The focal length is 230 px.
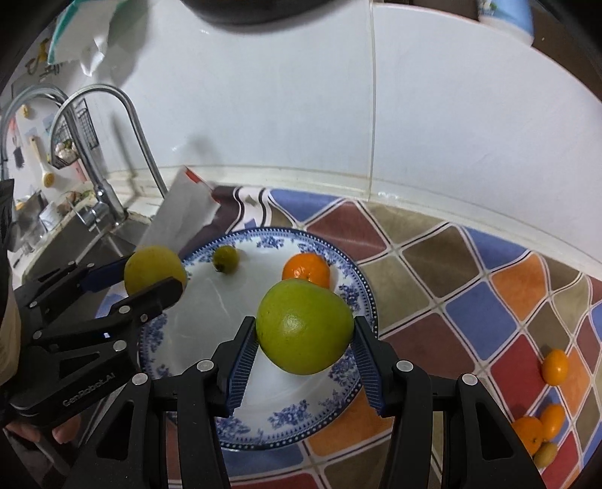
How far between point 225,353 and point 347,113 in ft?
0.702

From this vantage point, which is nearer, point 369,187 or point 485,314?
point 485,314

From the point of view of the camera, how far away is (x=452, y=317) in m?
0.174

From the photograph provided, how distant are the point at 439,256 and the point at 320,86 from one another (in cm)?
20.2

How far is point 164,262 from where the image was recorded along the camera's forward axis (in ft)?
0.460

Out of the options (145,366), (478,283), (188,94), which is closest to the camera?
(145,366)

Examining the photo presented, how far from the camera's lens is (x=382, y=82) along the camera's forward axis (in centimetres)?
14.9

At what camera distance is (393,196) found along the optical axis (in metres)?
0.226

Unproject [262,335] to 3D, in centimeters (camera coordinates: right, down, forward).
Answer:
(-2.0, 3.5, 10.2)

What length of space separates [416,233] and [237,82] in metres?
0.251

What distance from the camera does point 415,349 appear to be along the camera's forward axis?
0.528 feet

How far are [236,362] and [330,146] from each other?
215 millimetres

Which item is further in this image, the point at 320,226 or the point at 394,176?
the point at 320,226

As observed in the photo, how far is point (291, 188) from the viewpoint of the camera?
256mm

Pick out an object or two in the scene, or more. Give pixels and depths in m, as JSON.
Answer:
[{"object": "small green fruit", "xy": [225, 258], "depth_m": 0.219}, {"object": "brighter green fruit", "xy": [305, 325], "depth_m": 0.091}, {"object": "patterned tile counter", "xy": [470, 301], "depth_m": 0.182}]

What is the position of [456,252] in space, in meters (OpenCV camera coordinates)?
(0.151, -0.006, 0.195)

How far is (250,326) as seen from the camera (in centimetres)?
10.5

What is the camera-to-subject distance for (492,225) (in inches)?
7.29
